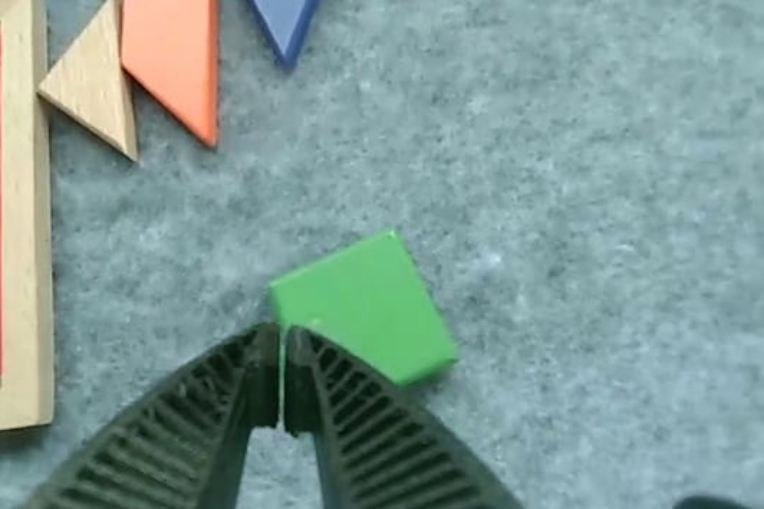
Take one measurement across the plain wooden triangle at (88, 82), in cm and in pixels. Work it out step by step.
Real size ~ 2.5 cm
Opposite edges: (37, 89), (127, 77)
Size in the image = sqrt((127 - 37)**2 + (89 - 77)**2) = 91 px
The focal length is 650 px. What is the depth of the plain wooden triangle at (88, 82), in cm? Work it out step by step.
Depth = focal length * real size / size in the image = 650 * 2.5 / 91 = 17.9 cm
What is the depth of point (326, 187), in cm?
17.2
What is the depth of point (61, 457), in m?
0.161
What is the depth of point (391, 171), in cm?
17.1
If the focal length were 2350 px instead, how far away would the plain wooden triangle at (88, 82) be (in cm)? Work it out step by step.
Depth = focal length * real size / size in the image = 2350 * 2.5 / 91 = 64.6 cm
